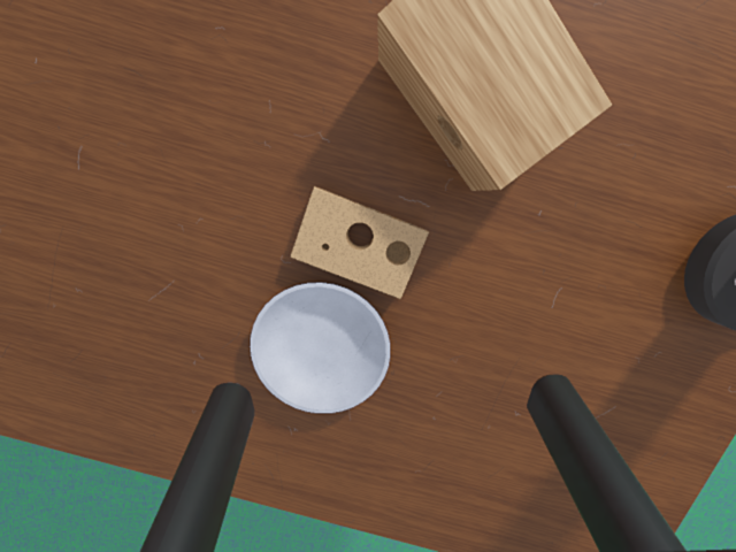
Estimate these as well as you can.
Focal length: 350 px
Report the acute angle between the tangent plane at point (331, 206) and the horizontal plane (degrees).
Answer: about 0 degrees
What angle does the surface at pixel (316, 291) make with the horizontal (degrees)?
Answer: about 48 degrees
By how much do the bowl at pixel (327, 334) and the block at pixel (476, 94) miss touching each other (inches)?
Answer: about 4.4 inches
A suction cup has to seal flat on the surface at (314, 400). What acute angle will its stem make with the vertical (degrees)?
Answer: about 54 degrees
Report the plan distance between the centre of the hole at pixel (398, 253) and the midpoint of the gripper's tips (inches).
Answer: about 1.1 inches
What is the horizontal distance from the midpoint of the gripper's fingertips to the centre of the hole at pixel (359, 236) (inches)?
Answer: about 1.7 inches
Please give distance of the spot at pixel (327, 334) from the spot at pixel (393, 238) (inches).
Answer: about 3.8 inches
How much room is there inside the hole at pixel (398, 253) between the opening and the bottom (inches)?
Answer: about 0.6 inches
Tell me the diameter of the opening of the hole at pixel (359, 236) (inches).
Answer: about 0.8 inches
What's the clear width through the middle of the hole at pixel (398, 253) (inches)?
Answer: about 0.7 inches
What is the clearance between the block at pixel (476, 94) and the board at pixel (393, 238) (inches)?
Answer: about 1.7 inches
